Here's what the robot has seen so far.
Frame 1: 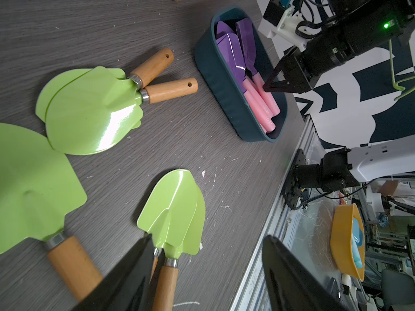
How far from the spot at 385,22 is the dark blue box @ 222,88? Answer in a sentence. It comes to 21.6cm.
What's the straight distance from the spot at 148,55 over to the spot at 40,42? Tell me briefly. Somewhere around 12.1cm.
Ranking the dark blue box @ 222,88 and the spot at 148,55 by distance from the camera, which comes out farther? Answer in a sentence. That's the dark blue box @ 222,88.
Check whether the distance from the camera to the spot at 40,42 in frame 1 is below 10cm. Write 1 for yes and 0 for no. 0
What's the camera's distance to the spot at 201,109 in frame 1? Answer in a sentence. That's 31.1cm.
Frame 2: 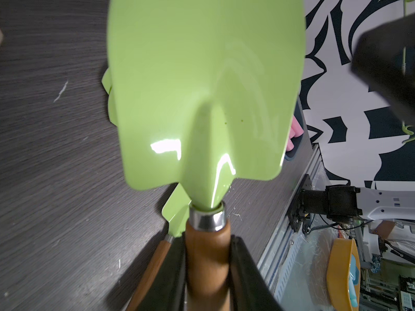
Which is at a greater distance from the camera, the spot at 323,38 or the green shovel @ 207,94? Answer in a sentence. The more distant is the spot at 323,38.
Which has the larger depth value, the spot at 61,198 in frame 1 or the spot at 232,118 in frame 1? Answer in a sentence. That's the spot at 232,118 in frame 1.
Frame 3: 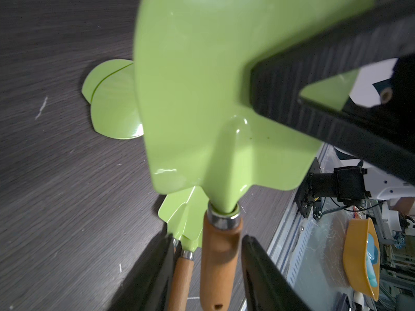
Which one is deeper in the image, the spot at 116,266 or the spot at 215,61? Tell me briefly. The spot at 116,266, by depth.
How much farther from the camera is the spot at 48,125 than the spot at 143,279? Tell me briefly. Something like 9.6cm.
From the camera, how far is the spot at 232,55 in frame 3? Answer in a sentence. The camera is 5.0cm from the spot at 232,55 in frame 3.
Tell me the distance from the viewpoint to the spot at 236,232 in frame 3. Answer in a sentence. I'd say 7.8cm.
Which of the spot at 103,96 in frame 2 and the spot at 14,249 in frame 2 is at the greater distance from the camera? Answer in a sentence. The spot at 103,96 in frame 2 is further away.
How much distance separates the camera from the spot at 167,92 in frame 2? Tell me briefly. About 5.1cm from the camera.
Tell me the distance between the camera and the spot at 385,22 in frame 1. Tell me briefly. Maybe 20.9cm.
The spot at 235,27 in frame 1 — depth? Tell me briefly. Close to 34.2cm.
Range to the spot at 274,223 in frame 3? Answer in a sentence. The spot at 274,223 in frame 3 sits about 38.9cm away.
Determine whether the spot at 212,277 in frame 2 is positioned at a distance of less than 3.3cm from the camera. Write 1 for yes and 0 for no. 0
